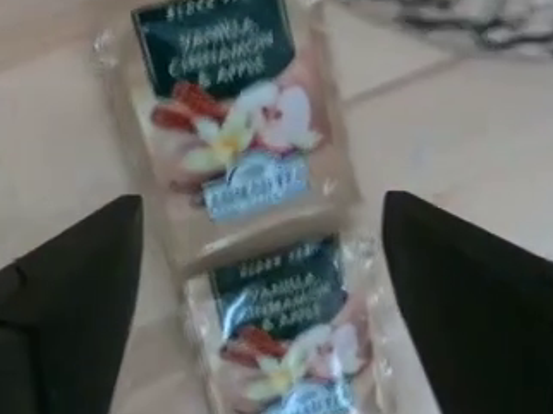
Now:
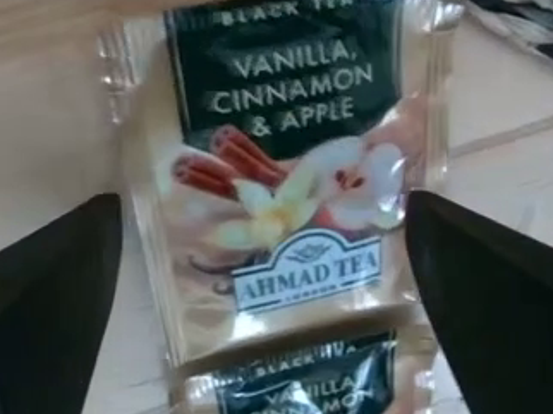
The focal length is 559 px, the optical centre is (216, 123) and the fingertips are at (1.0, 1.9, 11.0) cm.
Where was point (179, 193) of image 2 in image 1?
[158, 134]
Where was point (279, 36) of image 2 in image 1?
[207, 19]
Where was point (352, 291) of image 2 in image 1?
[291, 197]
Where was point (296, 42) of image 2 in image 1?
[219, 21]
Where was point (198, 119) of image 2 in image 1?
[162, 80]
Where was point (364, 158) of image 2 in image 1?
[279, 98]
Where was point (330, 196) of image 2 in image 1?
[260, 126]
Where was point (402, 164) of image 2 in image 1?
[307, 101]
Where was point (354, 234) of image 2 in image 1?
[283, 153]
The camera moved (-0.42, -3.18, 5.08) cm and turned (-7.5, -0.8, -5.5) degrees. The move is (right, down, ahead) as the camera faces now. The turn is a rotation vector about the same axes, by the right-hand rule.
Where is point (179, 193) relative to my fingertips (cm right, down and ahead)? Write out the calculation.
Match in image 1: (158, 134)
Lens distortion: small
Corrected for the turn = (158, 134) rotated by (7.5, 0.8, 5.5) degrees = (168, 55)
Disparity in y = 55 - 193 = -138 px
Pixels from centre = 55 - 123 = -68 px
Depth = (focal length × move down - pixels from centre × move ahead) / disparity = (559 × (-3.18) - (-68) × 5.08) / (-138) = (-1777.62 - (-345.44)) / (-138) = -1432.18 / (-138) = 10.4 cm
Right of the camera = (x - centre x) × depth / focal length = (179 - 216) × 10.4 / 559 = -0.7 cm
Down from the camera = (y - centre y) × depth / focal length = (193 - 123) × 10.4 / 559 = 1.3 cm
Offset = (right, down, depth) - fingertips = (-0.7, 1.3, 10.4) - (1.0, 1.9, 11.0) = (-1.7, -0.6, -0.6) cm
Between the fingers? yes
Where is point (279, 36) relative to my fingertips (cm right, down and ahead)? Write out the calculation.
Match in image 1: (207, 19)
Lens distortion: small
Corrected for the turn = (207, 19) rotated by (7.5, 0.8, 5.5) degrees = (229, -59)
Disparity in y = -59 - 36 = -95 px
Pixels from centre = -59 - 123 = -182 px
Depth = (focal length × move down - pixels from centre × move ahead) / disparity = (559 × (-3.18) - (-182) × 5.08) / (-95) = (-1777.62 - (-924.56)) / (-95) = -853.06 / (-95) = 9.0 cm
Right of the camera = (x - centre x) × depth / focal length = (279 - 216) × 9.0 / 559 = 1.0 cm
Down from the camera = (y - centre y) × depth / focal length = (36 - 123) × 9.0 / 559 = -1.4 cm
Offset = (right, down, depth) - fingertips = (1.0, -1.4, 9.0) - (1.0, 1.9, 11.0) = (0.0, -3.3, -2.0) cm
Between the fingers? no
